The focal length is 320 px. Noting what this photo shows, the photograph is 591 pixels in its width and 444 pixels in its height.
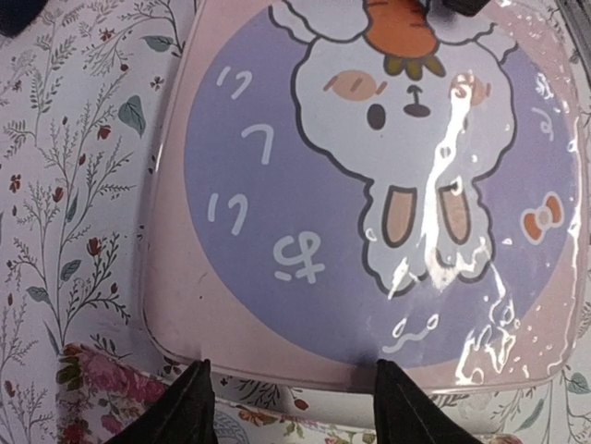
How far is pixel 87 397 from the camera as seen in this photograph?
0.505 feet

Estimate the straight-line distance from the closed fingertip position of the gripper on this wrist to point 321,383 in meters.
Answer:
0.014

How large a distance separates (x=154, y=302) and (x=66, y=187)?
0.140 meters

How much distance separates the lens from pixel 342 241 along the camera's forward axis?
10.2 centimetres

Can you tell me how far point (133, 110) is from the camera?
184mm

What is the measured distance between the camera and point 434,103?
0.345ft

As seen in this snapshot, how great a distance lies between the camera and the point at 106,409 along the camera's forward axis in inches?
5.98

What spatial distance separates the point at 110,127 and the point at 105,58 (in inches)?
2.64

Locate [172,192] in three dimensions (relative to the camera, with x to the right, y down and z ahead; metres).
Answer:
(-0.044, -0.009, 0.109)

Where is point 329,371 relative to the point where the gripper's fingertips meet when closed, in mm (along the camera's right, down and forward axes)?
(12, 1, 7)

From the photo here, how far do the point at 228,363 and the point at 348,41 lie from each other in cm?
12.9

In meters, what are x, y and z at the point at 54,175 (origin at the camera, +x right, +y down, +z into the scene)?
(-0.173, -0.031, 0.182)

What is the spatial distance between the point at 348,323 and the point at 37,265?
21.4 cm

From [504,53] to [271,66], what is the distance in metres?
0.105

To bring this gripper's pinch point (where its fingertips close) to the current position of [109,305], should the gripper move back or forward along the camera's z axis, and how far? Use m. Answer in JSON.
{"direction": "forward", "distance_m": 0.072}

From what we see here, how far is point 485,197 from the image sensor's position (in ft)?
0.340

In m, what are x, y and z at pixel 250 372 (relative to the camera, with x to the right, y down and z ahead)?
(-0.015, 0.055, 0.102)

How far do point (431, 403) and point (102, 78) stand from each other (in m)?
0.266

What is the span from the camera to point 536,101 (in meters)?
0.105

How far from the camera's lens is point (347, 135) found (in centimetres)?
10.5

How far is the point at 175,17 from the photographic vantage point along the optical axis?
195 mm

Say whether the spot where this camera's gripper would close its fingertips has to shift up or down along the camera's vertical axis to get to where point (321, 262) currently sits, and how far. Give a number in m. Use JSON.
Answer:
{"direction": "up", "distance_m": 0.037}
